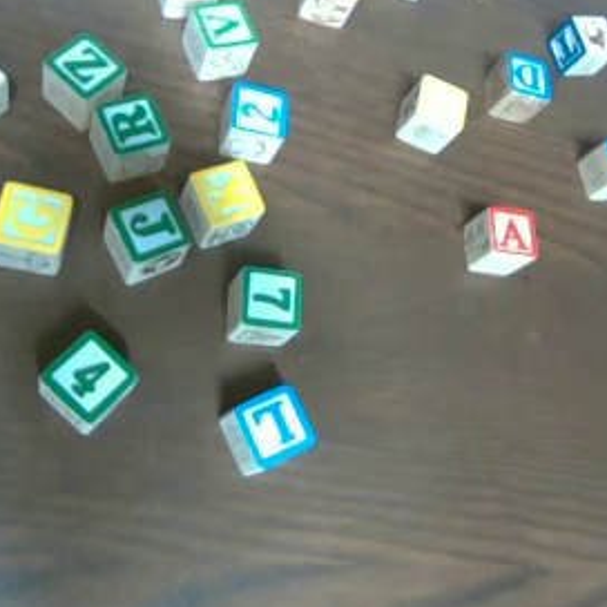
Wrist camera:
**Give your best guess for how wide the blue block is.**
3.8 cm

